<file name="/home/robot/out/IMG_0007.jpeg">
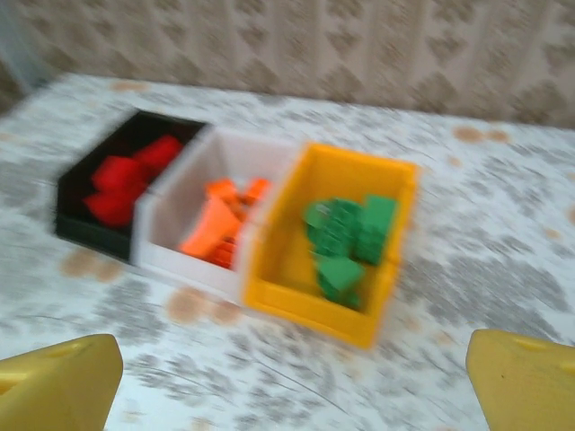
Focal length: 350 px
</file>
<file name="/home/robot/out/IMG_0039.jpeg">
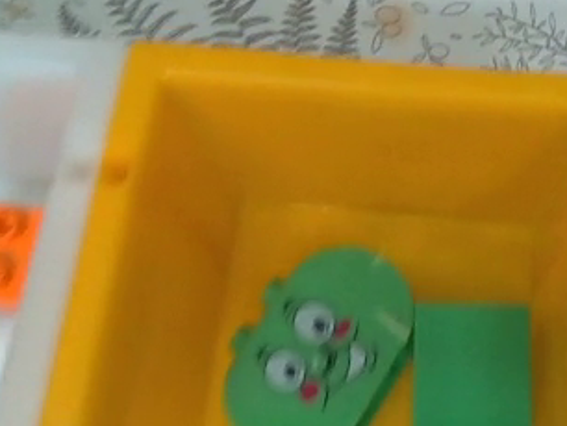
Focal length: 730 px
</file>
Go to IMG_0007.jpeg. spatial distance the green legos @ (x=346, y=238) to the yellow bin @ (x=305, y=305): 3.0 in.
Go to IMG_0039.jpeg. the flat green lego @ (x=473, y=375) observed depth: 7.2 in.
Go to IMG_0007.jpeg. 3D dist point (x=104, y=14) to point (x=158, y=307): 21.0 in.
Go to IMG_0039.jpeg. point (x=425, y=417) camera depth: 7.2 in.
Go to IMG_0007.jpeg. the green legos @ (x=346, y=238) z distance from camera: 13.1 in.
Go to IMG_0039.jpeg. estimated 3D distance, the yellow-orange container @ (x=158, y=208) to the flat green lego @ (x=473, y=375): 3.6 in.
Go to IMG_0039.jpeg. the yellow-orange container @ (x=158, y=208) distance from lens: 7.3 in.
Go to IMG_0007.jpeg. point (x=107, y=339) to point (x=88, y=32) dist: 28.6 in.
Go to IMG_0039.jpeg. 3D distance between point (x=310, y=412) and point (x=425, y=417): 1.2 in.
